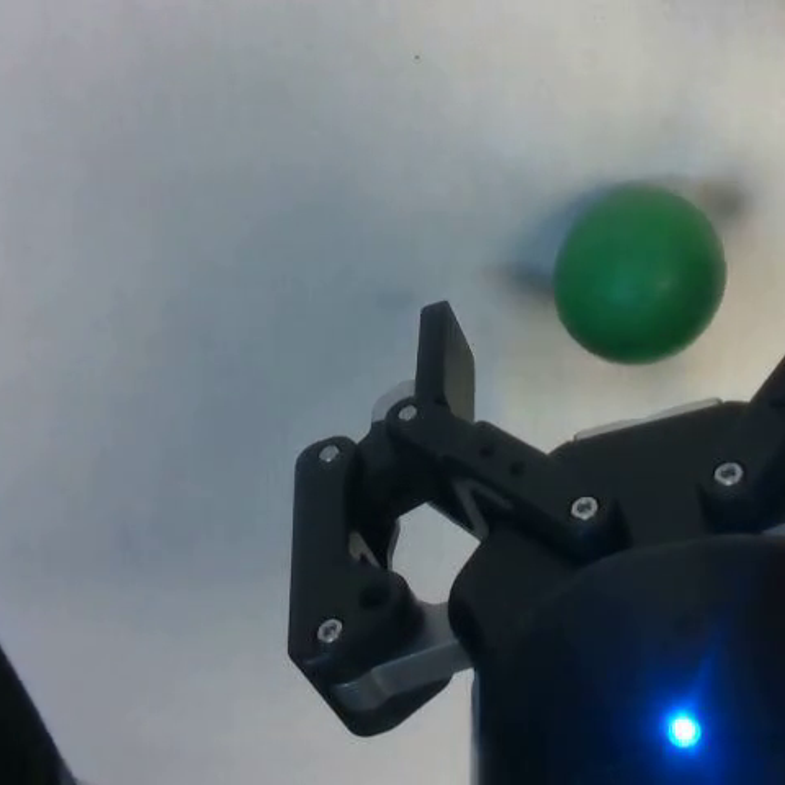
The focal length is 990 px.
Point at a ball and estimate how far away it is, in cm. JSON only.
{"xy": [640, 275], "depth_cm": 23.3}
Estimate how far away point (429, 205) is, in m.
0.260
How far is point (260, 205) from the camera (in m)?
0.259
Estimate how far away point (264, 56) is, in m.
0.232
